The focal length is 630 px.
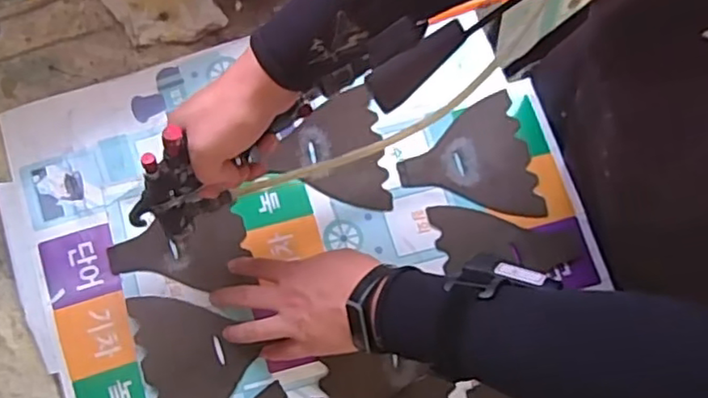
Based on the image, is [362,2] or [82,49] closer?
[362,2]

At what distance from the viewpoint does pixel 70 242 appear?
1.880ft

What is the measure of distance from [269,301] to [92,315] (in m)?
0.173

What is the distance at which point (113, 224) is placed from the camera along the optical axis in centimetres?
58.4

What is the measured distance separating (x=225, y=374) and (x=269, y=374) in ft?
0.133

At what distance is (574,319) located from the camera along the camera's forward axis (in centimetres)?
39.4

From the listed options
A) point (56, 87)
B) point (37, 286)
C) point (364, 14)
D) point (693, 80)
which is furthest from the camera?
point (56, 87)

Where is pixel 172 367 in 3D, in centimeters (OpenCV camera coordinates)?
(-16.6, 15.4, 54.5)

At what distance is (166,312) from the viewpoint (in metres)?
0.553

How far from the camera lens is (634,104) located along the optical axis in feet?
1.380

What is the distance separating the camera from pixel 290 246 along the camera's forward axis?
609 mm

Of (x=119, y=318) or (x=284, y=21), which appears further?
(x=119, y=318)

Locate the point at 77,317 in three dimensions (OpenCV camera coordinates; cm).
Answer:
(-25.8, 11.0, 54.5)

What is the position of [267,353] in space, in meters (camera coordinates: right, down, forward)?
(-0.082, 0.143, 0.565)

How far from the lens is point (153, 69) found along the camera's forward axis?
2.129 ft

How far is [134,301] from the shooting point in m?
0.543

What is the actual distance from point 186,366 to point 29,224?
8.22 inches

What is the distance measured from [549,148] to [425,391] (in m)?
0.278

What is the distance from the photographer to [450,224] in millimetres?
644

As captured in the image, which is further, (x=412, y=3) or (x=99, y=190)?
(x=99, y=190)

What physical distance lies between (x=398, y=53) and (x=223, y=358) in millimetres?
317

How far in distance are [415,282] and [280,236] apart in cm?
19.0

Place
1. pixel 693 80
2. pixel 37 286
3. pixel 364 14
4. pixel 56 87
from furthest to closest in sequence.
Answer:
pixel 56 87
pixel 37 286
pixel 364 14
pixel 693 80
